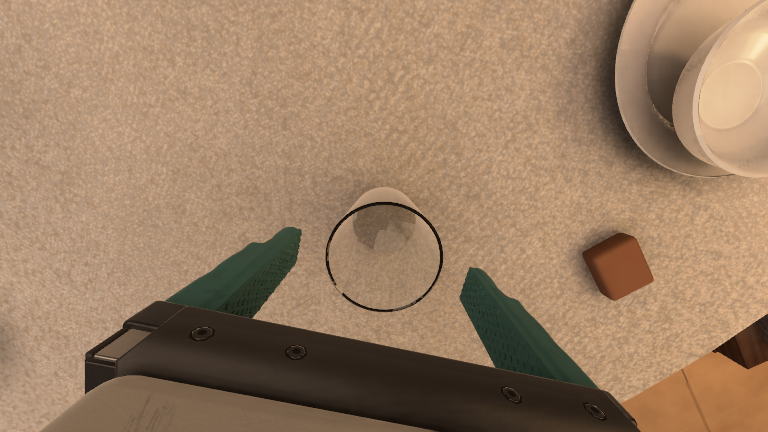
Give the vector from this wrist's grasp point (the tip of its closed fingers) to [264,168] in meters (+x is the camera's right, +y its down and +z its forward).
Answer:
(-0.101, -0.073, 0.056)

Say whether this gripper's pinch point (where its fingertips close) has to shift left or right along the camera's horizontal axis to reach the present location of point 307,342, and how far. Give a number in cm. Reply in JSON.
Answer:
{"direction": "left", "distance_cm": 1.7}

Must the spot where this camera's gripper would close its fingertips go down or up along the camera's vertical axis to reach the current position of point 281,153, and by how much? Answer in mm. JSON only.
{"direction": "up", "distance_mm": 85}

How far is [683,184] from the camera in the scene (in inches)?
9.54

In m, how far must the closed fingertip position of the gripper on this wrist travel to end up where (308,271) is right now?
0.106

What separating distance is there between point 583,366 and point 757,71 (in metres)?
0.276

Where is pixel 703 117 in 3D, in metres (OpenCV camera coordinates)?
(0.230, -0.071, 0.201)

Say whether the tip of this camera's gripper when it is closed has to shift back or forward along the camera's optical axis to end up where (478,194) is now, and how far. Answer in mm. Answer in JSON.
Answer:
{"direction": "forward", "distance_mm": 61}

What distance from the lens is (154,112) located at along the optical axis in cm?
22.8

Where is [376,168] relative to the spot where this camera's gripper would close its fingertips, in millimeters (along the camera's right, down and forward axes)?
(-6, -73, 56)

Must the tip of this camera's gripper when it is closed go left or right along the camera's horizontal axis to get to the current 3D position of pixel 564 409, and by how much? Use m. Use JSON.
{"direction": "right", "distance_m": 0.042}

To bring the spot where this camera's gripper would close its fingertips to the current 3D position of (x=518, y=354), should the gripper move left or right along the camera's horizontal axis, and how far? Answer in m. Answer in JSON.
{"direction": "right", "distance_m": 0.055}

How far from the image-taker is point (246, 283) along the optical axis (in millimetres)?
106

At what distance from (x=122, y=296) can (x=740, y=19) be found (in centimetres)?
50.4

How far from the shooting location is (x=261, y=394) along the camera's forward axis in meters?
0.052

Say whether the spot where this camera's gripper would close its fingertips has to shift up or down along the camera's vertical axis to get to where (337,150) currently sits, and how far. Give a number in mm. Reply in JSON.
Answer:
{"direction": "up", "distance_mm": 87}

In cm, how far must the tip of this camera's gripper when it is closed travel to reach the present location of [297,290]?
12.2

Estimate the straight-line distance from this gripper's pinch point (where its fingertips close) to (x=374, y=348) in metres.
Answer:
0.114

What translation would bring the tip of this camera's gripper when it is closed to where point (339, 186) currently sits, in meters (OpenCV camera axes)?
(-0.038, -0.058, 0.059)

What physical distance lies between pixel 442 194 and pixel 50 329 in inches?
15.79
